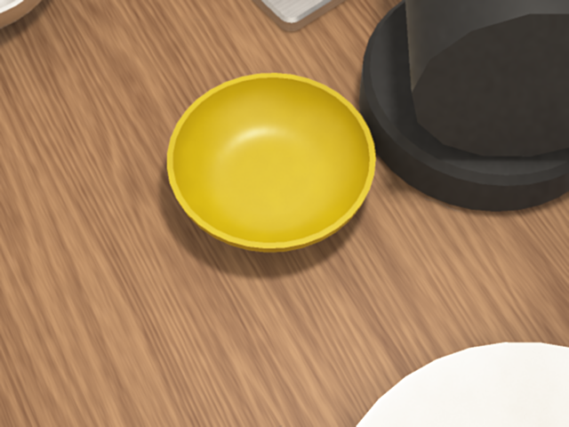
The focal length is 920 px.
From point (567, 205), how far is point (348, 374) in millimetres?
157

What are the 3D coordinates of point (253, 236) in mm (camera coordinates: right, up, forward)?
(-16, -12, 485)

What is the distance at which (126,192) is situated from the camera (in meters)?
0.507

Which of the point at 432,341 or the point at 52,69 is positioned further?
the point at 52,69

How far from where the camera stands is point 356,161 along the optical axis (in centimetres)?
49.9

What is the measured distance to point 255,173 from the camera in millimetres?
509

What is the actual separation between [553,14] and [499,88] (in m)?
0.052

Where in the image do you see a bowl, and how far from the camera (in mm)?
(271, 162), 512 mm

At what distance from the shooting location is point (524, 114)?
440 mm

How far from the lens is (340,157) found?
0.507 meters

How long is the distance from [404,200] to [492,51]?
125 millimetres

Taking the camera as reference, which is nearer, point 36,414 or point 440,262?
point 36,414

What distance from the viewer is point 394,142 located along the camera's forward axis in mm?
488

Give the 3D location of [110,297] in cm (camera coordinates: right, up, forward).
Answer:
(-9.0, -4.4, 47.6)

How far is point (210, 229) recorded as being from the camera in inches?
18.19

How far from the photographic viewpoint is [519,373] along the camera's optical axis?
17.39 inches

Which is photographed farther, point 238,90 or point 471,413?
point 238,90
